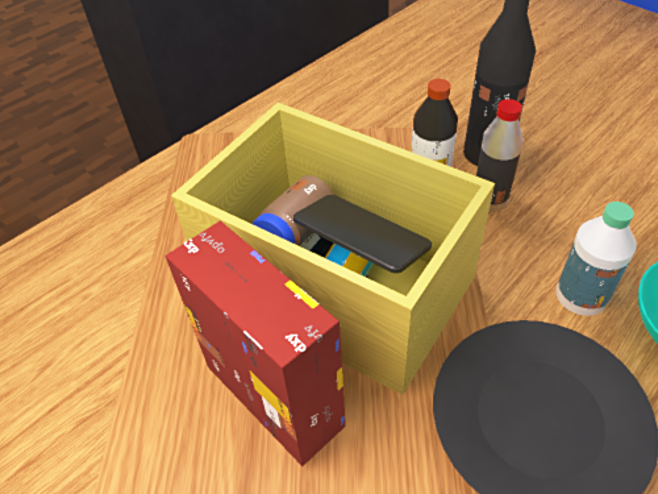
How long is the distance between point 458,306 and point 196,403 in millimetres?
341

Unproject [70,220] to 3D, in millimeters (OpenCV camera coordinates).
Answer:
(-377, -38, 905)

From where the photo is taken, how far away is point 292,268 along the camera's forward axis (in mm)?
638

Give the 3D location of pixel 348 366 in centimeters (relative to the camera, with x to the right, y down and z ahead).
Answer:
(2.3, 14.3, 72.2)

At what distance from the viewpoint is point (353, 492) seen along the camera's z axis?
62.5cm

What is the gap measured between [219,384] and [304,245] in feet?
0.657

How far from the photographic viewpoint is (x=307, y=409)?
1.870 ft

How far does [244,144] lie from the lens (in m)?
0.742

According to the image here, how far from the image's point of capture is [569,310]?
0.760 meters

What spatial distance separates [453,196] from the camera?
707mm

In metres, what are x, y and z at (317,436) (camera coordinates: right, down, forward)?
(-0.011, 0.196, 0.628)

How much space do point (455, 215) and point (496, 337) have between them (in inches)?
6.12

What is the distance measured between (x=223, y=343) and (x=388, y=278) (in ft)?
0.916

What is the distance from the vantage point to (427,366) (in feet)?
2.349

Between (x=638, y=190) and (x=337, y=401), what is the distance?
58.9 cm

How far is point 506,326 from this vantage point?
73.0 centimetres

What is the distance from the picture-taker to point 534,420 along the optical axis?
66.1 cm

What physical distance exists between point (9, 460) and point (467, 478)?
48.8 cm
